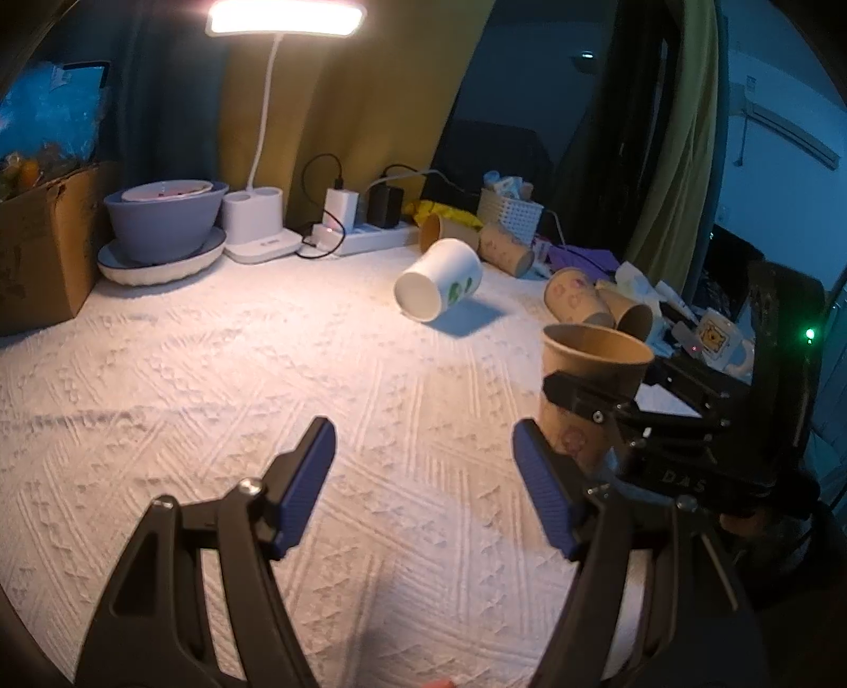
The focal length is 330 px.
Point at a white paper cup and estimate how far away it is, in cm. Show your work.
Position in the image: (448, 273)
Edge pixels: (422, 257), (454, 305)
Size in pixels = sqrt((454 - 422)**2 + (305 - 257)**2) = 58 px
Real size ~ 5.7 cm
Distance from the camera = focal length * real size / size in pixels = 330 * 5.7 / 58 = 32.4 cm
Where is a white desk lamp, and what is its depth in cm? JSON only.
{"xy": [257, 237], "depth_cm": 38.3}
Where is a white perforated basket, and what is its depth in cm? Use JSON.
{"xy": [519, 216], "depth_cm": 56.4}
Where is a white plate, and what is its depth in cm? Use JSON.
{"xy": [145, 278], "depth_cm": 23.9}
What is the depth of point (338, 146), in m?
0.423
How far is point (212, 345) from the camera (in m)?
0.215
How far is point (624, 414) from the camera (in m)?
0.126
